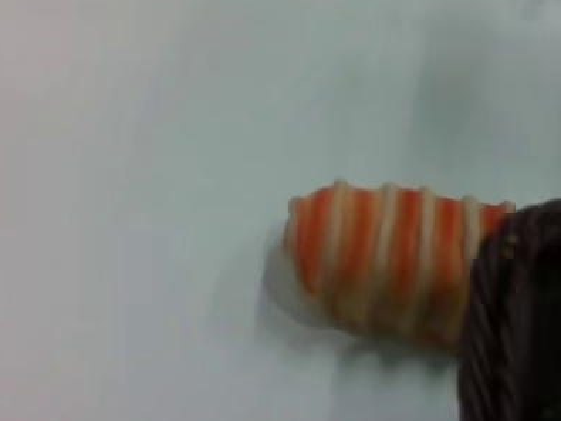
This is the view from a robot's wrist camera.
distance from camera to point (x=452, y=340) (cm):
36.3
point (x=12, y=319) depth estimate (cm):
36.9
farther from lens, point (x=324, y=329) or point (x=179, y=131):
point (x=179, y=131)
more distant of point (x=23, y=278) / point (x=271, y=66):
point (x=271, y=66)
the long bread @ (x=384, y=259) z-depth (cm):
34.8
